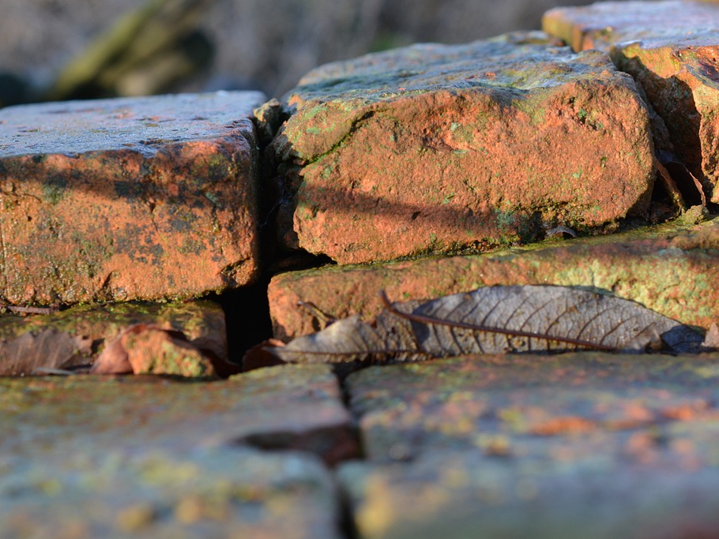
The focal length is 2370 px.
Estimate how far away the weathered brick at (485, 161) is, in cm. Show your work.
Opposite edges: (276, 168), (650, 120)
True size ≈ 15.7 cm
Size in pixels = √((650 - 276)² + (168 - 120)²) = 377 px
Distance = focal length × true size / size in pixels = 2370 × 15.7 / 377 = 98.7 cm
